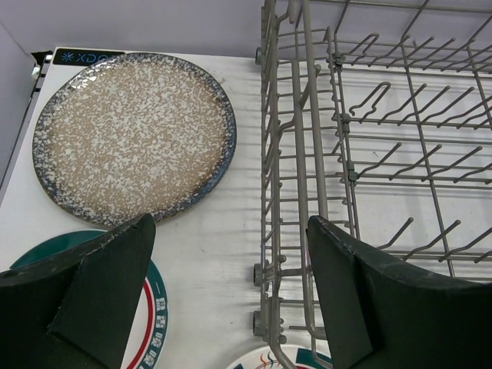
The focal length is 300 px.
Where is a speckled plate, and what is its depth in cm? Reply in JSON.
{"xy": [134, 138], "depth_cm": 42.1}
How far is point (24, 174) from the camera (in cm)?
40.4
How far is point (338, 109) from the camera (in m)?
0.43
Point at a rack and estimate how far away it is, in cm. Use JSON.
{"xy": [377, 123], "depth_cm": 45.1}
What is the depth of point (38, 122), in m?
0.41
